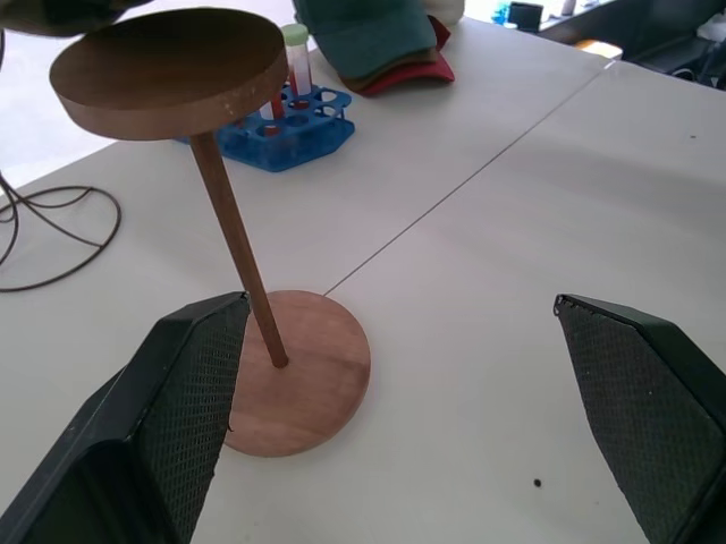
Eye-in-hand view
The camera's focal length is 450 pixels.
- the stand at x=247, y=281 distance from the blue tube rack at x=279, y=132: 30.9 cm.
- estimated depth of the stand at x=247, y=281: 27.2 cm.
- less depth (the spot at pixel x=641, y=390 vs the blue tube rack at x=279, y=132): The spot at pixel x=641, y=390.
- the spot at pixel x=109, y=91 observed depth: 15.1 cm.
